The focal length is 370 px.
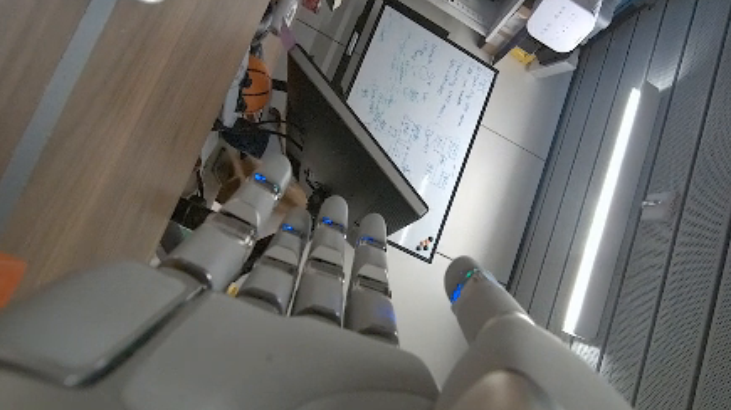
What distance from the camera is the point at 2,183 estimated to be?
215 mm

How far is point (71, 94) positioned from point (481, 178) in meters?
2.430

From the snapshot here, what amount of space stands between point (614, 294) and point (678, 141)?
71.8cm

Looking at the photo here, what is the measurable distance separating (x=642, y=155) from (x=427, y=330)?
1481 mm

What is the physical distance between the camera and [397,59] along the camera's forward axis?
2.156m

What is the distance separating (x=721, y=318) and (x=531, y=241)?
47.45 inches

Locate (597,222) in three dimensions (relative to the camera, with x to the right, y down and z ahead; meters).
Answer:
(1.141, 0.081, 1.742)

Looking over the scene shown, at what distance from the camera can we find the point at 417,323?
7.553 ft

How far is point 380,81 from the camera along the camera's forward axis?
2.127m

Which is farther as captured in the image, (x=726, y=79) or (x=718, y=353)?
(x=726, y=79)

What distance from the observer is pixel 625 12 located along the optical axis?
2.403 metres

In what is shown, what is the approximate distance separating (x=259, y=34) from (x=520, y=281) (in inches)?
79.96

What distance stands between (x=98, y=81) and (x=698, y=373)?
5.619ft

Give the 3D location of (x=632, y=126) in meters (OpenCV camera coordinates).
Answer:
(1.341, -0.360, 1.792)

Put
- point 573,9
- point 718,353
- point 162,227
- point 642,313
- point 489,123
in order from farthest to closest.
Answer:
point 489,123
point 573,9
point 642,313
point 718,353
point 162,227

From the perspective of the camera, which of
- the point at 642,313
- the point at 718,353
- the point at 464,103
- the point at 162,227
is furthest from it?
the point at 464,103

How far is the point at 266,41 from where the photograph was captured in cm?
106.0

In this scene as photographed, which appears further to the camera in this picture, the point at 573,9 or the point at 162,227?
the point at 573,9

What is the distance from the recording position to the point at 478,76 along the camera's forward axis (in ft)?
7.364

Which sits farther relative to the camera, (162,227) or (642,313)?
(642,313)

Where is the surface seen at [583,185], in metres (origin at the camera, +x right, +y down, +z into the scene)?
(1.289, -0.103, 2.106)

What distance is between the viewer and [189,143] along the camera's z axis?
0.436 meters

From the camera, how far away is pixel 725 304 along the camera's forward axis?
117.8cm
